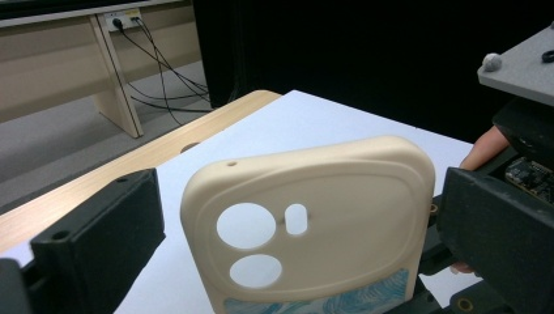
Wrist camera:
est. distance the cream soft-plastic phone case at <314, 223> to the spot at <85, 49>: 63.7 inches
lens-to-cream soft-plastic phone case at <314, 223> distance: 3.2 inches
range the spot at <106, 135> to the spot at <179, 233>: 67.6 inches
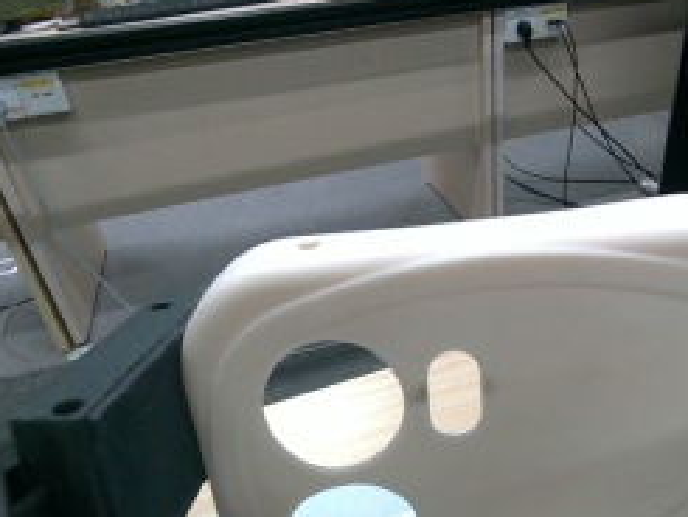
est. distance the spot at <169, 391> to the phone case at <498, 411>: 1.7 inches
lens-to-phone case at <498, 411> distance: 3.1 inches
range the spot at <155, 380> to the spot at <377, 206>: 83.3 inches
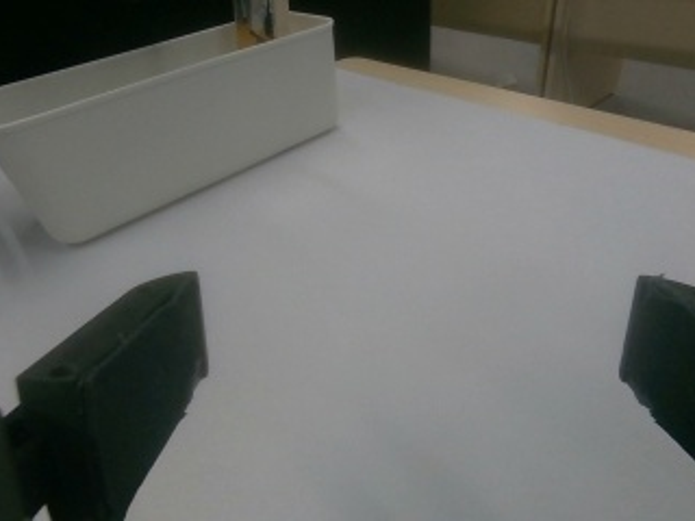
est. distance the spot at <274, 224> to the bin at <157, 120>: 4.4 inches
lens-to-spot at <678, 229> distance: 11.2 inches
range the spot at <444, 456> to the spot at <689, 491>: 3.6 inches
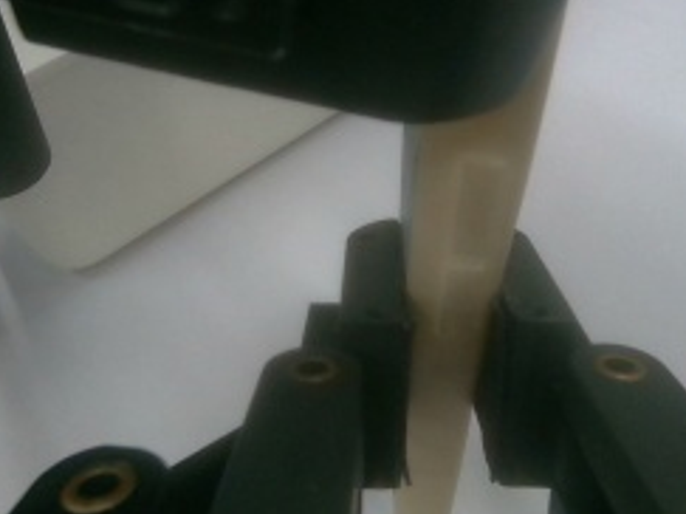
est. distance the spot at <204, 142> to the bin at <131, 173>: 1.3 inches
lens-to-bin at <131, 173> distance: 10.2 inches
range the spot at <441, 230> to the spot at <422, 377>: 1.1 inches
